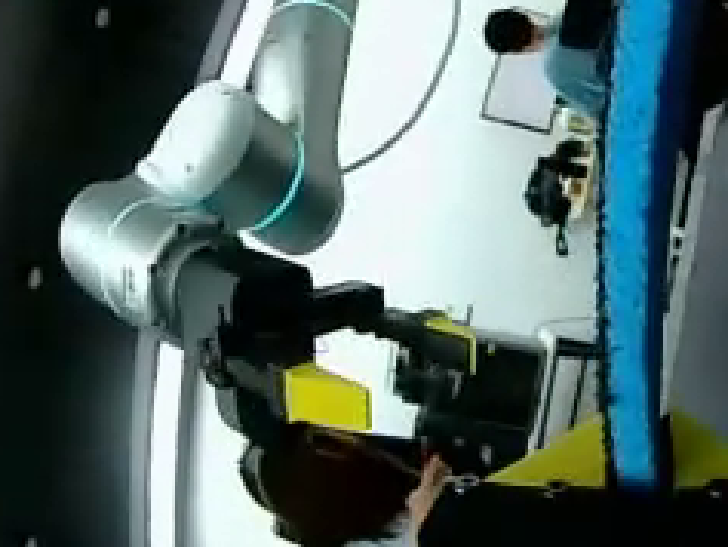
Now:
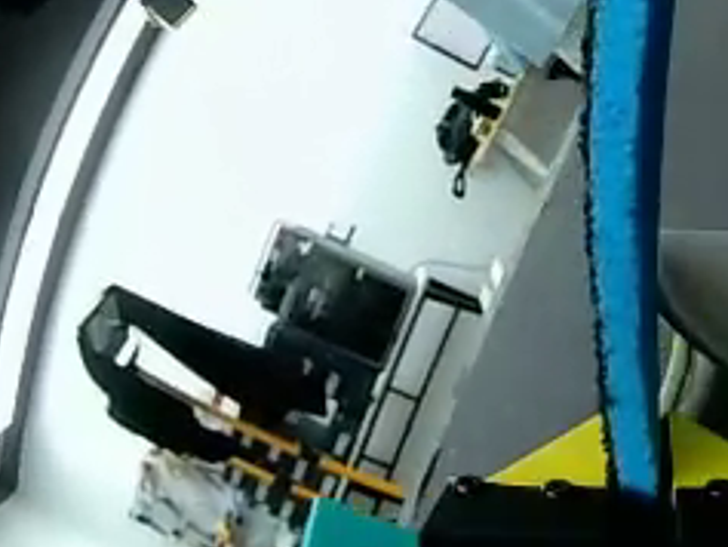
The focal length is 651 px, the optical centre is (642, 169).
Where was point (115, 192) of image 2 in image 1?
hidden
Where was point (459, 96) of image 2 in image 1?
[542, 164]
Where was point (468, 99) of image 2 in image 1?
[551, 165]
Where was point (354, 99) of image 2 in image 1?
[441, 188]
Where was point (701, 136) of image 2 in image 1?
out of view
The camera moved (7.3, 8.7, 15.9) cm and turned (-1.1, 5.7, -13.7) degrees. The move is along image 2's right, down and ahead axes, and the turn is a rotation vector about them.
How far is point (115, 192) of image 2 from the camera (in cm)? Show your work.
Same point in image 1: hidden, so can't triangulate
Depth ≈ 239.6 cm
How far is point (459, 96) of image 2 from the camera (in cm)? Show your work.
Same point in image 1: (542, 164)
Lens distortion: small
Corrected for the turn = (542, 164) rotated by (1.1, -5.7, 13.7) degrees = (481, 120)
Parallax in y = 120 - 96 = 24 px
Pixels from centre = 120 - 169 = -49 px
Depth = (focal length * move down - pixels from centre * move ahead) / parallax = (651 * 8.7 - (-49) * 15.9) / 24 = (5663.7 - (-779.1)) / 24 = 6442.8 / 24 = 268.4 cm
